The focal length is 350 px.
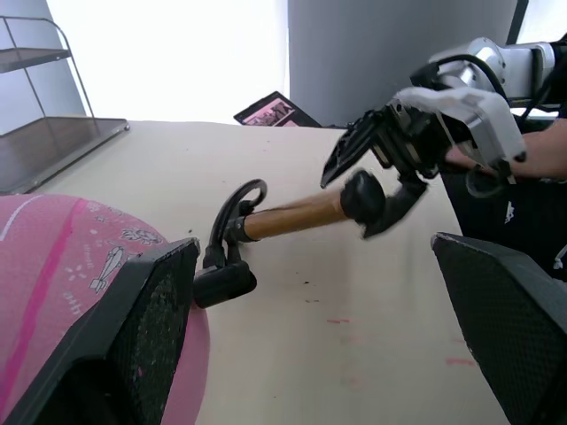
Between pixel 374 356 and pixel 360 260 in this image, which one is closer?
pixel 374 356

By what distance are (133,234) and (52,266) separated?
0.045 metres

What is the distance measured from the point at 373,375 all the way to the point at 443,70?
0.800 feet

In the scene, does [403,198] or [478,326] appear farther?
[403,198]

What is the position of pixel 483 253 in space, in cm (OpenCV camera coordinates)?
(4.5, 0.9, 7.9)

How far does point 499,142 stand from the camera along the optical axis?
0.653 feet

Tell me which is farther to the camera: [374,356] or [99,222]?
[374,356]

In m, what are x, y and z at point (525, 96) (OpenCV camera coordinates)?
(0.225, -0.108, 0.325)

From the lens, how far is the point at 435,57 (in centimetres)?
29.8

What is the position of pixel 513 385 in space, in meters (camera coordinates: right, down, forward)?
(0.046, 0.034, 0.069)

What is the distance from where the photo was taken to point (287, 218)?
11.75 inches

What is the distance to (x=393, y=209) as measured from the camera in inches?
11.22

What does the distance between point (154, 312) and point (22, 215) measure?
0.110 meters

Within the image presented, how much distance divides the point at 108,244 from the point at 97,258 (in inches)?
0.46

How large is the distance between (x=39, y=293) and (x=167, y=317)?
0.073 meters

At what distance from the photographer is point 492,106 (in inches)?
7.75

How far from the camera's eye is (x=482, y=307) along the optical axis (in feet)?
0.260

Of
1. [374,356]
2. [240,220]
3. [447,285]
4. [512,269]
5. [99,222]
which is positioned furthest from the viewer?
[240,220]

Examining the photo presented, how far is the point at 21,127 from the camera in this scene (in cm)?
69.3

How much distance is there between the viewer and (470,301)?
85 mm

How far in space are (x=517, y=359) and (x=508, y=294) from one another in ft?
0.040

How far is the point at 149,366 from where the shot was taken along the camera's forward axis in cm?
6.8

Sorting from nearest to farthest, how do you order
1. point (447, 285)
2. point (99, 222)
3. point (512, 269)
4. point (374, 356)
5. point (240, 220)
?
point (512, 269), point (447, 285), point (99, 222), point (374, 356), point (240, 220)
